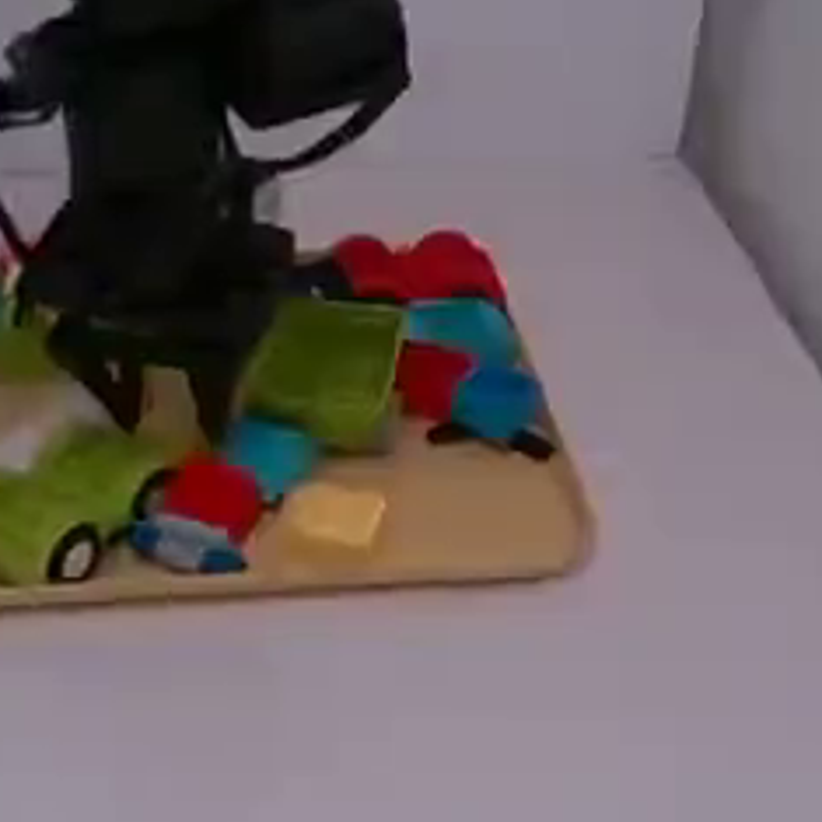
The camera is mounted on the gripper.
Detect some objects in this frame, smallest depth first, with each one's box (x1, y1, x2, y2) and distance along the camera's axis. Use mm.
1. yellow toy block: [280, 483, 388, 553], 584 mm
2. blue toy block: [451, 364, 542, 444], 645 mm
3. red toy block: [395, 343, 472, 423], 657 mm
4. blue toy block: [406, 297, 521, 364], 697 mm
5. red toy block: [402, 231, 507, 308], 737 mm

